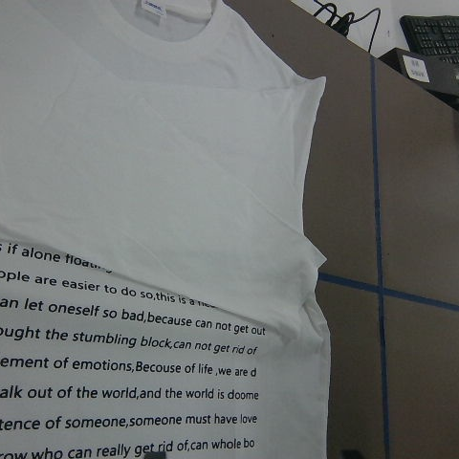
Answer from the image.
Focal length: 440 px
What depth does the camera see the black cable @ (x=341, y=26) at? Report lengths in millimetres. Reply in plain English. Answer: The depth of the black cable @ (x=341, y=26) is 793 millimeters.
